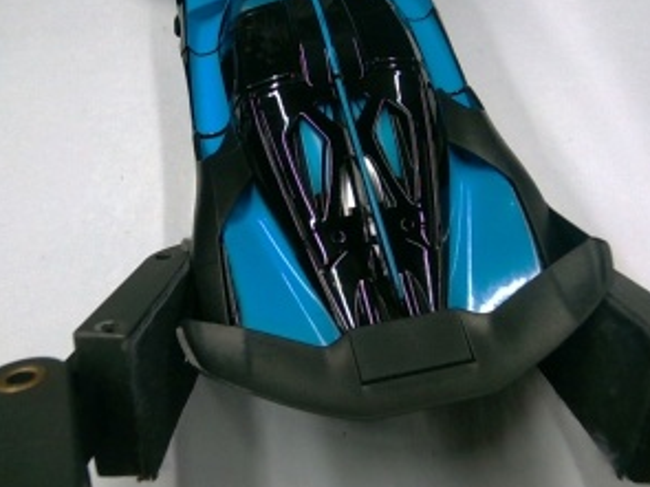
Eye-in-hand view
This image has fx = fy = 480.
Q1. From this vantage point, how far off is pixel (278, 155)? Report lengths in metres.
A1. 0.082m

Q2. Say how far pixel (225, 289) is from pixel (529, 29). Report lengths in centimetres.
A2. 13.4cm

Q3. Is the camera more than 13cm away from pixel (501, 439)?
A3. no

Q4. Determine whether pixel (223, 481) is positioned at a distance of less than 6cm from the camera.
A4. no

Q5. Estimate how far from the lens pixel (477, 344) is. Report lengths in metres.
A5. 0.071m

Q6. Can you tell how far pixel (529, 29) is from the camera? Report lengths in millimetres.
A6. 150mm

